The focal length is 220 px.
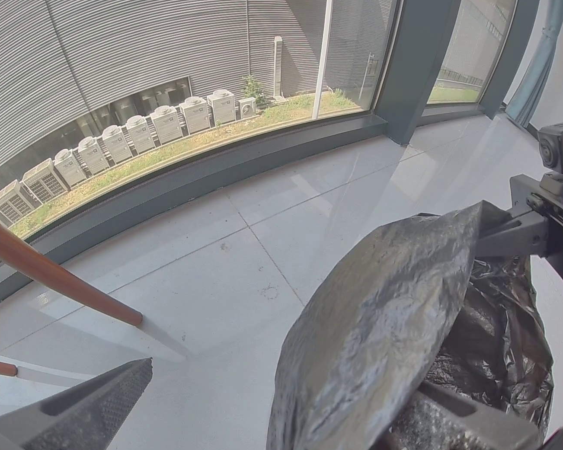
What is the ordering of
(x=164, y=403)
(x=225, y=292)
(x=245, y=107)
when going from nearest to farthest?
1. (x=164, y=403)
2. (x=225, y=292)
3. (x=245, y=107)

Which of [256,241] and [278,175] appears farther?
[278,175]

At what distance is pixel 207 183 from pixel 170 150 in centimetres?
13.2

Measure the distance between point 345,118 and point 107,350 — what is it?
916 mm

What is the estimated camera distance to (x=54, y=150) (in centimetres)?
32.5

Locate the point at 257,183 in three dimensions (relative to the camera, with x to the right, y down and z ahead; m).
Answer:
(-0.060, -0.106, 0.574)

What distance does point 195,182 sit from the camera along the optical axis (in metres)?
0.497

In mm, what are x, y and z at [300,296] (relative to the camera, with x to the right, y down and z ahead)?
(36, 129, 398)

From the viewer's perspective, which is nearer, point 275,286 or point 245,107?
point 275,286

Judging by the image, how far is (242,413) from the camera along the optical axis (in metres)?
0.265

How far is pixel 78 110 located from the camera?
0.319 m

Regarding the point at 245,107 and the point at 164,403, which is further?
the point at 245,107

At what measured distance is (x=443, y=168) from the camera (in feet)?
2.403

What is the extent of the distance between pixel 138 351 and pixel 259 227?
0.344m

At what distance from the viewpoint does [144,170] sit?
0.491 meters

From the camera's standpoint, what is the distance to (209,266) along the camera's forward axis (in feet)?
1.371

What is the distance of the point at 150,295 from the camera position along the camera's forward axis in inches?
14.42

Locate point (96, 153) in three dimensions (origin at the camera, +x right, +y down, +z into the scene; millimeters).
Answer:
(-405, -176, 395)

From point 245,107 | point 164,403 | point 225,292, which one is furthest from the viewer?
point 245,107

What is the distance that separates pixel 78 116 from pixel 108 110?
0.064m

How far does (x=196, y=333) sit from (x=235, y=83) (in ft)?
1.812

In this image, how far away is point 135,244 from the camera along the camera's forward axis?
1.416 feet

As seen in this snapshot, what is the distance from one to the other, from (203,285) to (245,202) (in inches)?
8.84
